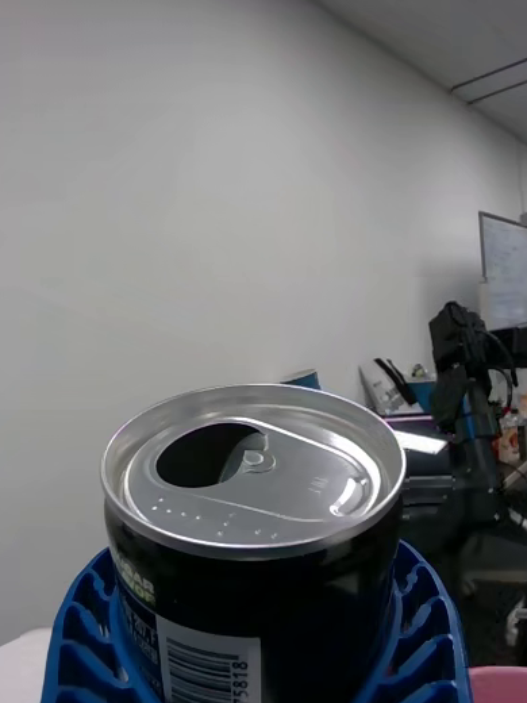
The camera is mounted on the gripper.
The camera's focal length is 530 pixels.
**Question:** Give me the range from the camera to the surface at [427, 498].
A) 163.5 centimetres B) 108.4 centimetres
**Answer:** A

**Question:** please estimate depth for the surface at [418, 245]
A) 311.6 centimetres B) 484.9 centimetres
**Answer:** A

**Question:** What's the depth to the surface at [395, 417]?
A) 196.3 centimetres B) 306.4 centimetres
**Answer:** A

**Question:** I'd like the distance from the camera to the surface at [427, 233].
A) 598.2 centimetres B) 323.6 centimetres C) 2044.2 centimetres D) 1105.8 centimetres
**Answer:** B

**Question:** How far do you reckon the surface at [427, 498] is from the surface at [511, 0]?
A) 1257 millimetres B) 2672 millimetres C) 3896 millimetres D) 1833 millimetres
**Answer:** B

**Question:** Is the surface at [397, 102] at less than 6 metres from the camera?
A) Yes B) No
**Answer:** A

